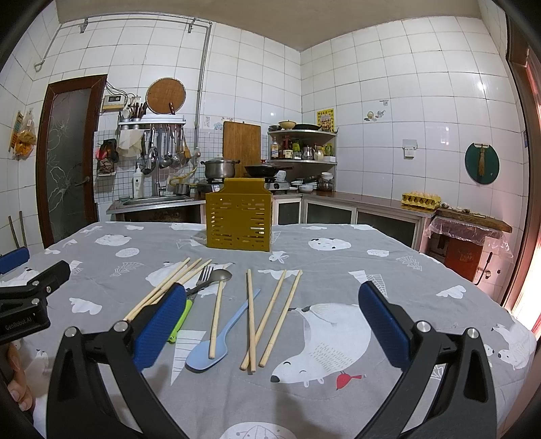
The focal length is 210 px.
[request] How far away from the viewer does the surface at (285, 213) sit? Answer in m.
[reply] approx. 1.772 metres
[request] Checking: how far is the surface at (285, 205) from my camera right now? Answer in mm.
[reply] approx. 1751 millimetres
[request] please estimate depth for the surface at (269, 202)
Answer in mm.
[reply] approx. 458 millimetres
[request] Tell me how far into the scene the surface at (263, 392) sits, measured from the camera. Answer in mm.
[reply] approx. 137 millimetres
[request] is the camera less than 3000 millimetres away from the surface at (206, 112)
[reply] yes
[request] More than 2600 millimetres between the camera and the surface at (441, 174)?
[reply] no
